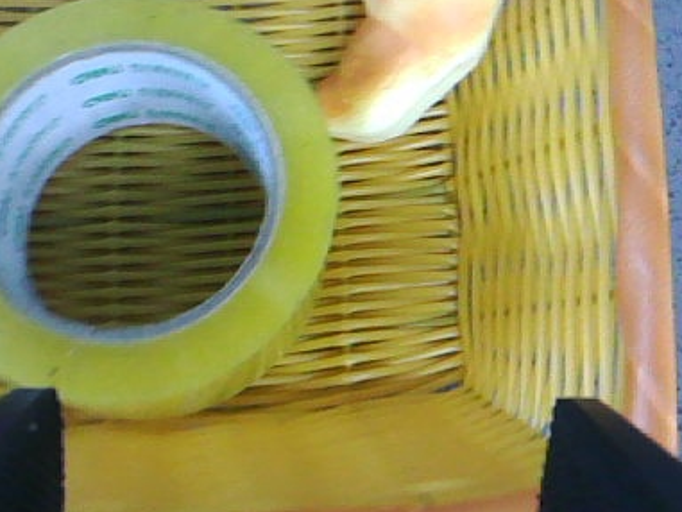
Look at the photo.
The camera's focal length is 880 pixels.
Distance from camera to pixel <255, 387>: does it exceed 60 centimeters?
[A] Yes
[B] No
[B]
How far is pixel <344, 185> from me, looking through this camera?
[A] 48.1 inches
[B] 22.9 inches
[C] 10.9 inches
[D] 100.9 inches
[C]
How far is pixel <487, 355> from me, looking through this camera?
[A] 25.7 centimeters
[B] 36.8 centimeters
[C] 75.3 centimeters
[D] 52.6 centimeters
[A]
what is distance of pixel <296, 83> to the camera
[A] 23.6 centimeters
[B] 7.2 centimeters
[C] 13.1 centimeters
[A]
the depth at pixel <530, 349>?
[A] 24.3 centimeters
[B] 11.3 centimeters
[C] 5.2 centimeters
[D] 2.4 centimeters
[A]
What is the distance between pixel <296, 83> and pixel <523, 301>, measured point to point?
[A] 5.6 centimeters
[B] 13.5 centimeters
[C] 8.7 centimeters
[C]
